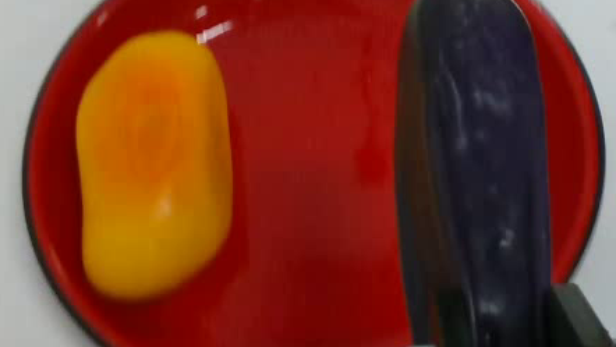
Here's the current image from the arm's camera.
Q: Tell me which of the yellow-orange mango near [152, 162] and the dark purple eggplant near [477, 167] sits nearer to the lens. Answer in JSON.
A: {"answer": "dark purple eggplant"}
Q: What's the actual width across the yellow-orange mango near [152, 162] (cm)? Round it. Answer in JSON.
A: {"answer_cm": 6}
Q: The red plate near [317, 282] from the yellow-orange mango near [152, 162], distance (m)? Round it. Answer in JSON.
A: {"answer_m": 0.09}
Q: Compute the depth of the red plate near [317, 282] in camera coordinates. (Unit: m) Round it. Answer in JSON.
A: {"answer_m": 0.37}
